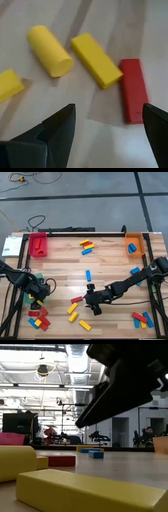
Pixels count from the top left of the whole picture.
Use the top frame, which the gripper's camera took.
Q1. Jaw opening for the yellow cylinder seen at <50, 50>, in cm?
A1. About 3.2 centimetres

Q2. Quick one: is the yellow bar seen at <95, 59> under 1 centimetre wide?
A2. No

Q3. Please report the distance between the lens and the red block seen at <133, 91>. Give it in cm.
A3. About 16.6 centimetres

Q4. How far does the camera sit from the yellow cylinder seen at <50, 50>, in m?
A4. About 0.166 metres

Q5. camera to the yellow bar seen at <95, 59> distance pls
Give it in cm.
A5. About 18.0 centimetres

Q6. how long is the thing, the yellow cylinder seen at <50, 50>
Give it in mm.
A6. About 66 millimetres

